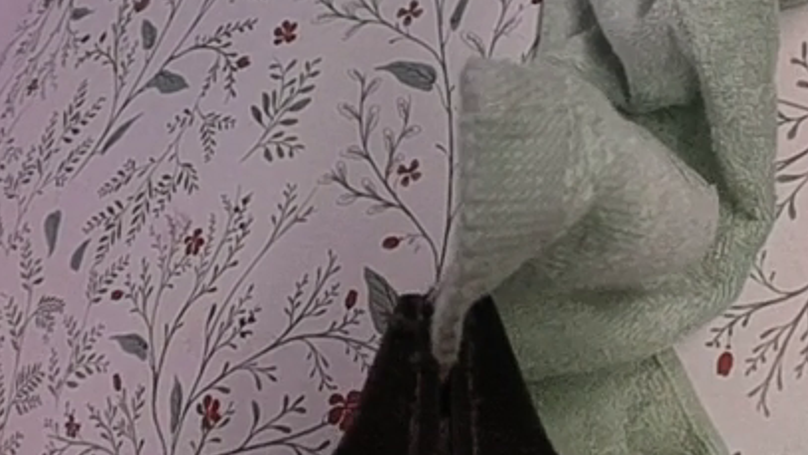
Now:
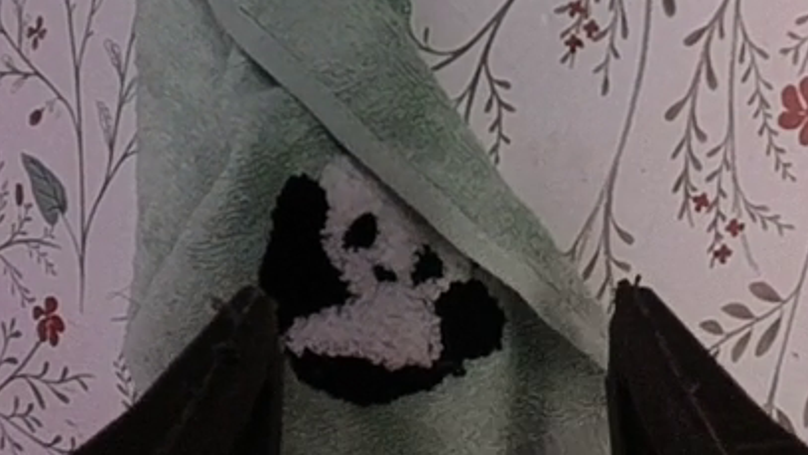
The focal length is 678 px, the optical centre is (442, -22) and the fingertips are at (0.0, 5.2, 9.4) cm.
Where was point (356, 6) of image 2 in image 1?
[724, 254]
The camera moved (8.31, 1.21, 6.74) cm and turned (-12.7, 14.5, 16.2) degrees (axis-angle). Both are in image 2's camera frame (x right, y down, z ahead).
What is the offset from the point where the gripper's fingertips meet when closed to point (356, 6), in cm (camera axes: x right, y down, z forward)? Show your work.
Match in image 1: (724, 254)
Lens distortion: too large to triangulate
Estimated depth ≈ 16.3 cm
Right of the camera = (x − centre x) × depth / focal length = (356 − 442) × 16.3 / 678 = -2.1 cm
Down from the camera = (y − centre y) × depth / focal length = (6 − (-22)) × 16.3 / 678 = 0.7 cm
From the fingertips = (right, down, depth) − fingertips = (-2.1, 0.7, 16.3) − (0.0, 5.2, 9.4) = (-2.1, -4.5, 6.9) cm
Between the fingers? no
